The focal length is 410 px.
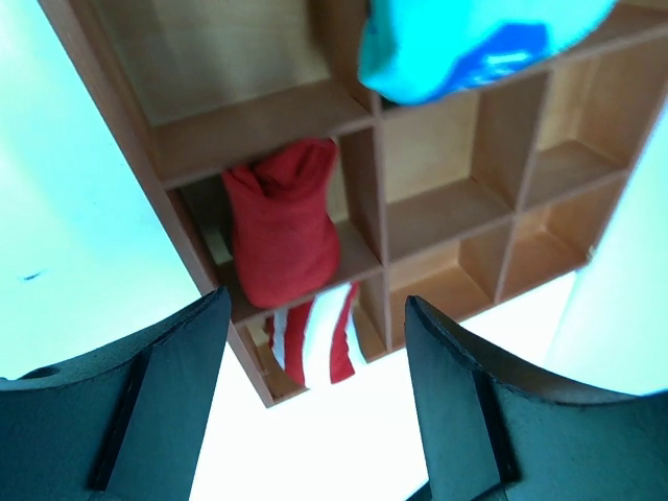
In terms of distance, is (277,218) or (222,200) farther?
(222,200)

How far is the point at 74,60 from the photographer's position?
4.27 inches

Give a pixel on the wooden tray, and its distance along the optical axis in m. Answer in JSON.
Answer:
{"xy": [438, 214], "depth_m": 0.237}

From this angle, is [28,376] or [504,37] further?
[504,37]

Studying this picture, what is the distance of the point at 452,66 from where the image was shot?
4.89 inches

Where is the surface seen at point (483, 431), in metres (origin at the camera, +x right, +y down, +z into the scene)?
(0.027, 0.032, 0.072)

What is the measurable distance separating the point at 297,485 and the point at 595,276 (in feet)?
1.341

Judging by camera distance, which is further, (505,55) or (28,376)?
(505,55)

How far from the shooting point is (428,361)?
0.114 m

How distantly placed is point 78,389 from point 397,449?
1.799ft

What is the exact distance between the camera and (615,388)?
0.425 meters

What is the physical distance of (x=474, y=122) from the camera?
0.235 metres

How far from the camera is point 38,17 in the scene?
0.136 meters

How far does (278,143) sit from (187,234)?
0.049m

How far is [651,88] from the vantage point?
21.9 centimetres

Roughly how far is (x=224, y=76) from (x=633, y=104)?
0.740 feet

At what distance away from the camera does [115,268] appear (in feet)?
0.680

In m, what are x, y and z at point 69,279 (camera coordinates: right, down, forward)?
(-0.131, 0.013, 0.202)
